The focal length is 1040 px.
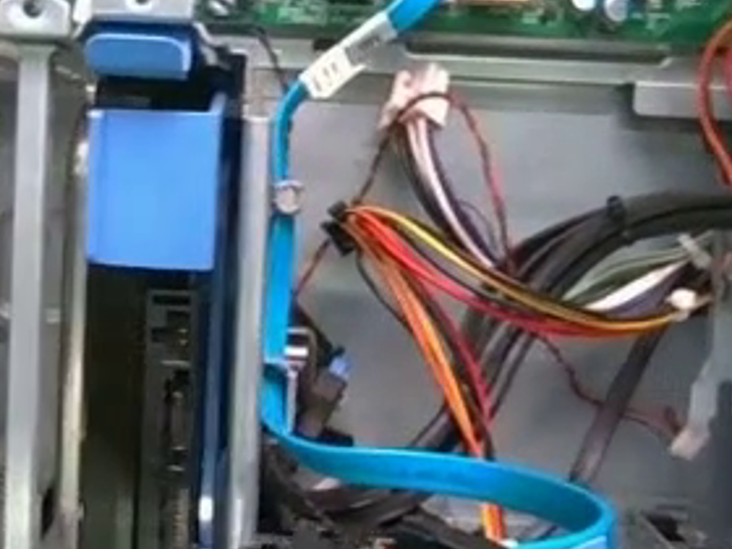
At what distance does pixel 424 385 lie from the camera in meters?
0.336

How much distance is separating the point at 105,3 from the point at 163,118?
21mm

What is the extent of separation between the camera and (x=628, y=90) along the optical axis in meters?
0.329

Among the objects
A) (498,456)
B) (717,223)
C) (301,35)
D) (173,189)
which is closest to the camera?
(173,189)

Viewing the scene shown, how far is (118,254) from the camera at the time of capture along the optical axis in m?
0.171

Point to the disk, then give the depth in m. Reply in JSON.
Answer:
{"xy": [147, 356], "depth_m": 0.178}

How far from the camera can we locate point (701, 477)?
349mm

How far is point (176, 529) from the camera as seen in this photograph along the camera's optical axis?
18.3cm

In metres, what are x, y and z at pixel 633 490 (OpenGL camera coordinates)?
(0.084, -0.068, -0.349)

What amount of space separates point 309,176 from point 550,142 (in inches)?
2.96

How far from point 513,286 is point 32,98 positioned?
5.39 inches

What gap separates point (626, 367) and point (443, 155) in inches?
3.38

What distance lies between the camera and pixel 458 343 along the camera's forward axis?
0.273 metres

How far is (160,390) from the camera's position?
17.9 centimetres

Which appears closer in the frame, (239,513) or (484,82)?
(239,513)

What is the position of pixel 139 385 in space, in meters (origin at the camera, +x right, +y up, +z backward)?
(-0.040, -0.019, -0.179)

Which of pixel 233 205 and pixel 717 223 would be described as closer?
pixel 233 205

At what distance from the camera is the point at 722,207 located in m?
0.264
